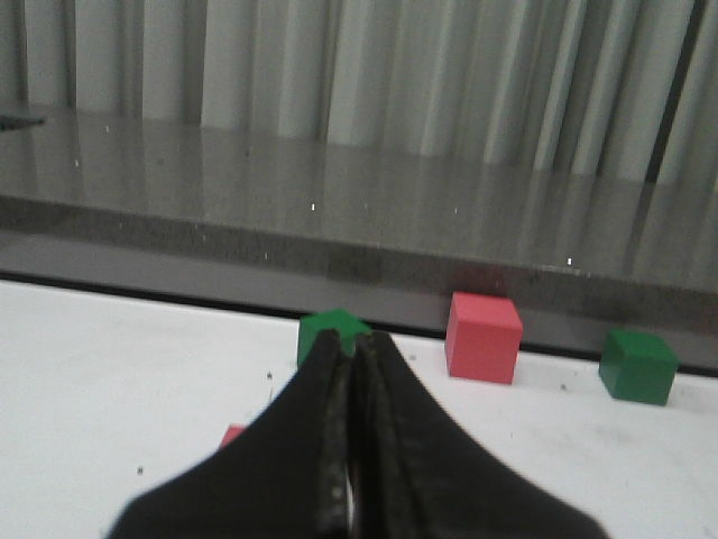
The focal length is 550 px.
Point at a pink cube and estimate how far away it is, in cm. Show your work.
Pixel: (485, 330)
Opposite edges: (477, 380), (489, 296)
Span in the image = sqrt((489 - 477)^2 + (380 - 296)^2) = 85 px
Physical span ≈ 8.4 cm
Depth = focal length * physical span / span in the image = 550 * 8.4 / 85 = 54.4 cm
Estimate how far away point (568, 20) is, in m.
1.08
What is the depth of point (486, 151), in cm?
117.3
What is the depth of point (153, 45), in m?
1.15
